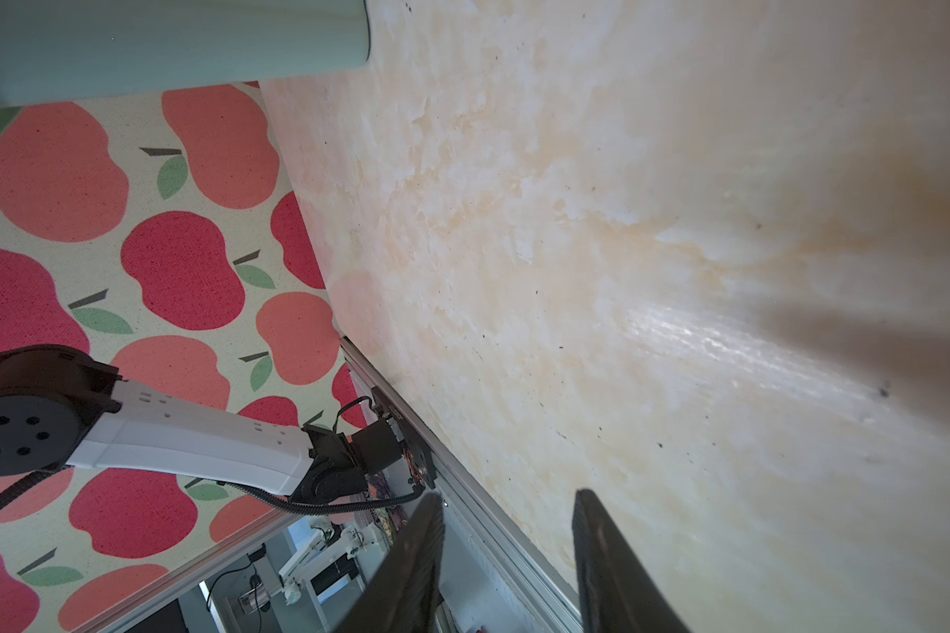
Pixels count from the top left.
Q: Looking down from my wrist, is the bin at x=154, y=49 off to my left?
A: yes
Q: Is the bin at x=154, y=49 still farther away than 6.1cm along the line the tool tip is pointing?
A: yes
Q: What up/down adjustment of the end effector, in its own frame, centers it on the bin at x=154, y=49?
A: up by 11.2cm
